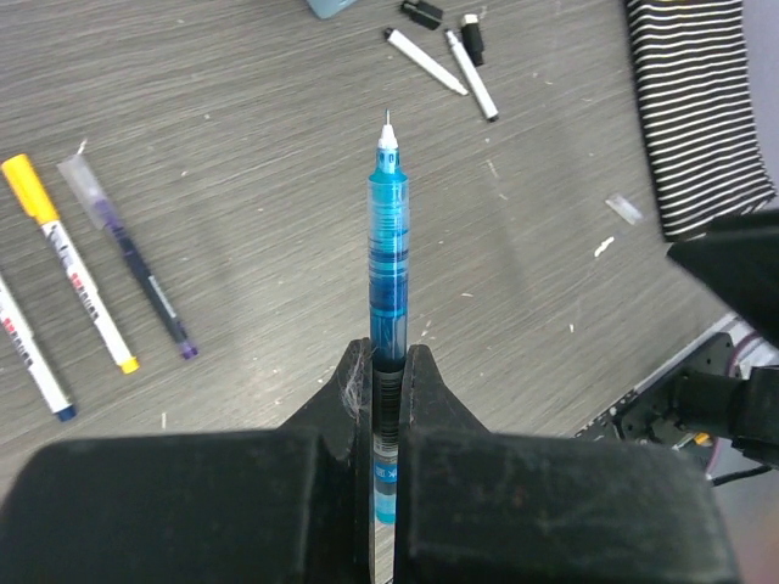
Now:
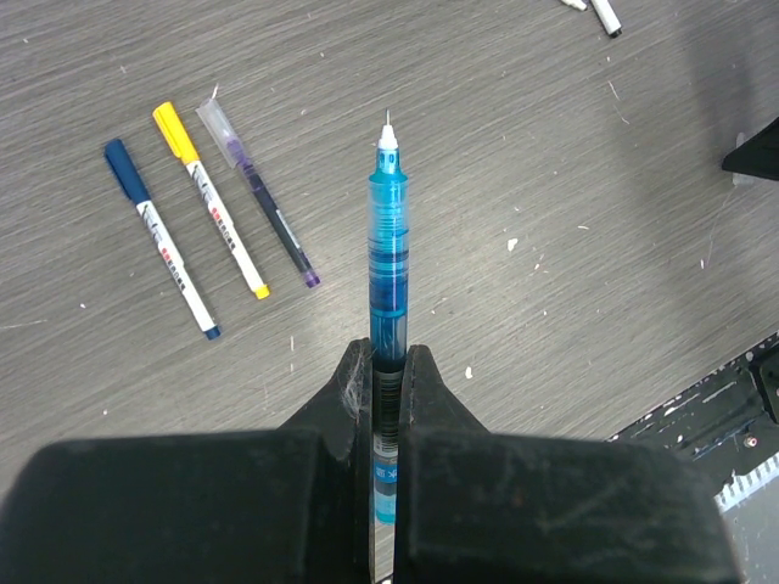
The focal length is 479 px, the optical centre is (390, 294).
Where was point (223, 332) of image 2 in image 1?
[80, 412]
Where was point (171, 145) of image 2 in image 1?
[23, 201]
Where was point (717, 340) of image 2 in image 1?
[587, 397]
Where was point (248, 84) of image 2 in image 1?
[122, 141]
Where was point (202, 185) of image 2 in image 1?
[61, 248]
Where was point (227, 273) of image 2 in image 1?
[86, 345]
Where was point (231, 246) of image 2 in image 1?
[94, 315]
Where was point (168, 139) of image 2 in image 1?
[20, 195]
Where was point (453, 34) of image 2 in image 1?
[343, 107]
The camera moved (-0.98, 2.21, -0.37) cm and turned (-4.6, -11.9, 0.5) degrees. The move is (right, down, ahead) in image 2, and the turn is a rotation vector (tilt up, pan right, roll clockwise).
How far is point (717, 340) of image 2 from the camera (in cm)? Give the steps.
In image 1: (587, 397)
Lens distortion: small
Corrected for the turn = (587, 397) rotated by (4.6, 11.9, -0.5) degrees = (713, 365)
Shift in y = 365 - 340 = 25 px
Pixels from centre = 365 - 294 = 71 px
Depth = (focal length * move down - pixels from centre * move ahead) / shift = (479 * 2.21 - 71 * (-0.37)) / 25 = (1058.59 - (-26.27)) / 25 = 1084.86 / 25 = 43.4 cm
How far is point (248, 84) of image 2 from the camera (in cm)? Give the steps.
In image 1: (122, 141)
Lens distortion: small
Corrected for the turn = (122, 141) rotated by (4.6, 11.9, -0.5) degrees = (234, 115)
Shift in y = 115 - 84 = 31 px
Pixels from centre = 115 - 294 = -179 px
Depth = (focal length * move down - pixels from centre * move ahead) / shift = (479 * 2.21 - (-179) * (-0.37)) / 31 = (1058.59 - 66.23) / 31 = 992.36 / 31 = 32.0 cm
